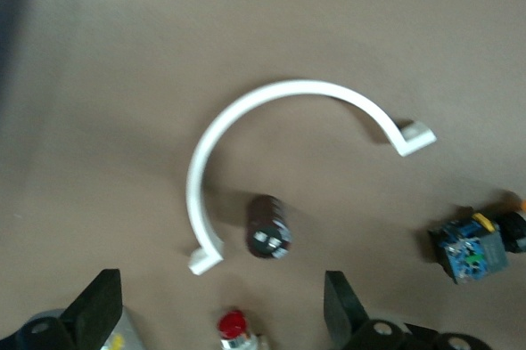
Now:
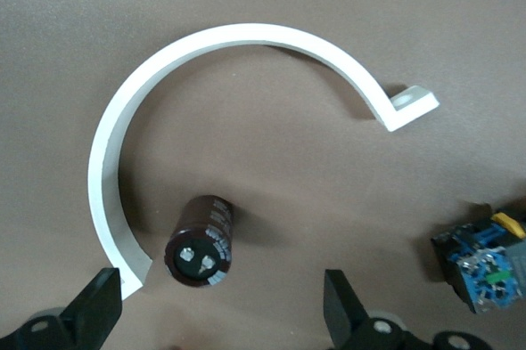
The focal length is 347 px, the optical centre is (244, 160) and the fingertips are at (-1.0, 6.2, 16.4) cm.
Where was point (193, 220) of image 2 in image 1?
[261, 213]
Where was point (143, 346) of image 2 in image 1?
[210, 305]
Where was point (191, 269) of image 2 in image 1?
[261, 247]
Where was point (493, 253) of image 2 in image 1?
[471, 241]
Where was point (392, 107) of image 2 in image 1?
[403, 139]
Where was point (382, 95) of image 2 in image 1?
[396, 130]
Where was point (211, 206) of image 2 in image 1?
[271, 203]
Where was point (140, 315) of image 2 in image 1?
[208, 283]
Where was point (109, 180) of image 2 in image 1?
[199, 186]
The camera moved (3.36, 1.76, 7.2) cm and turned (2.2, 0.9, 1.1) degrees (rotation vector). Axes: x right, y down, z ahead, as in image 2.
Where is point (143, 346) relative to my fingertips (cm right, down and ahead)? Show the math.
Match in image 1: (210, 305)
Lens distortion: small
Without the rotation = (210, 305) rotated by (-2.2, -0.9, -1.1) degrees = (207, 322)
Shift in x = 207 − 143 = 64 px
Pixels from centre = 207 − 244 = -37 px
Depth = (focal length × move right − pixels from centre × move ahead) / shift = (347 × 3.36 − (-37) × 7.2) / 64 = (1165.92 − (-266.4)) / 64 = 1432.32 / 64 = 22.4 cm
Right of the camera = (x − centre x) × depth / focal length = (143 − 244) × 22.4 / 347 = -6.5 cm
Down from the camera = (y − centre y) × depth / focal length = (346 − 160) × 22.4 / 347 = 12.0 cm
From the fingertips = (right, down, depth) − fingertips = (-6.5, 12.0, 22.4) − (-1.0, 6.2, 16.4) = (-5.5, 5.8, 6.0) cm
Between the fingers? no
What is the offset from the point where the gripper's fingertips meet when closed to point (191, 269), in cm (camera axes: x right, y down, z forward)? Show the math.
Match in image 1: (261, 247)
Lens distortion: small
Without the rotation = (261, 247) rotated by (-2.2, -0.9, -1.1) degrees = (258, 261)
Shift in x = 258 − 191 = 67 px
Pixels from centre = 258 − 244 = 14 px
Depth = (focal length × move right − pixels from centre × move ahead) / shift = (347 × 3.36 − 14 × 7.2) / 67 = (1165.92 − 100.8) / 67 = 1065.12 / 67 = 15.9 cm
Right of the camera = (x − centre x) × depth / focal length = (191 − 244) × 15.9 / 347 = -2.4 cm
Down from the camera = (y − centre y) × depth / focal length = (269 − 160) × 15.9 / 347 = 5.0 cm
From the fingertips = (right, down, depth) − fingertips = (-2.4, 5.0, 15.9) − (-1.0, 6.2, 16.4) = (-1.4, -1.2, -0.5) cm
Between the fingers? maybe
